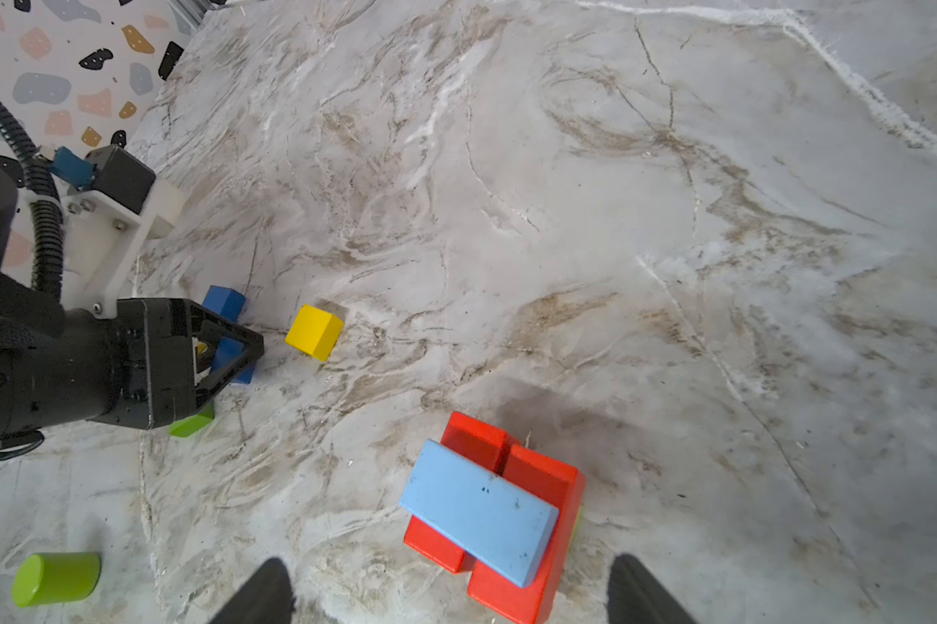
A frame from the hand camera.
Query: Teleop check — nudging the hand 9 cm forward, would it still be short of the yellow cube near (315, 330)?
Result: yes
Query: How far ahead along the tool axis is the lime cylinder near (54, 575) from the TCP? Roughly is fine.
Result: The lime cylinder near (54, 575): 14 cm.
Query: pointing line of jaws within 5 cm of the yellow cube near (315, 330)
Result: no
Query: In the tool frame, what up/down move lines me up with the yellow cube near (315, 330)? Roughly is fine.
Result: The gripper's vertical error to the yellow cube near (315, 330), expressed in its own frame, is 5 cm down.
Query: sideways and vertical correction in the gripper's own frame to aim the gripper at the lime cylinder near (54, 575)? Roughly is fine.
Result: The gripper should go 27 cm to the left and 19 cm down.
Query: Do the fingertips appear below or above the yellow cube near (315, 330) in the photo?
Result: The fingertips appear below the yellow cube near (315, 330) in the photo.
